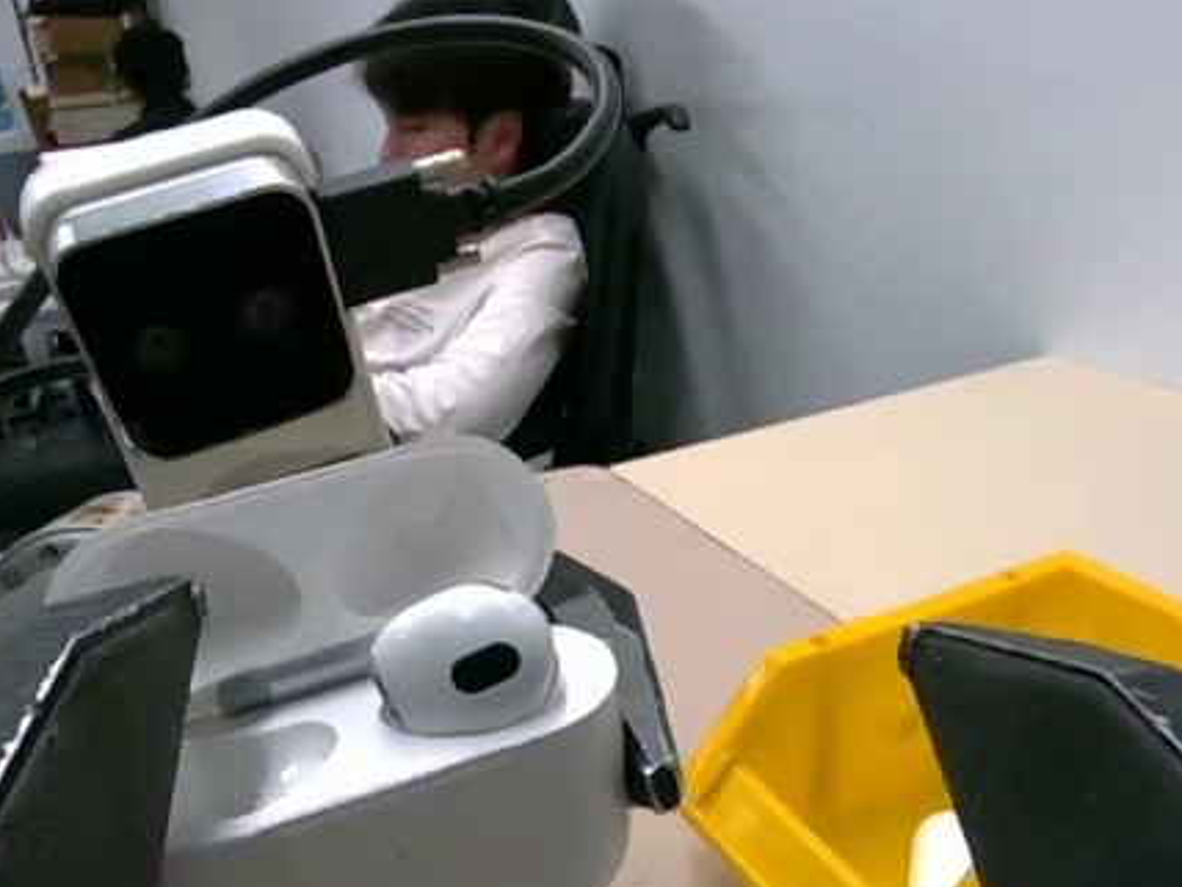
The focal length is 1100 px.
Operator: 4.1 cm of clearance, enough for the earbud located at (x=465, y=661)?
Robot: yes
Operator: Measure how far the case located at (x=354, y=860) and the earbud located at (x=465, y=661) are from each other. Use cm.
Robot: Roughly 2.4 cm in a straight line.
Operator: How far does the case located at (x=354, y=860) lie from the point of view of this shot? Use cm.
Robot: Somewhere near 11.4 cm.
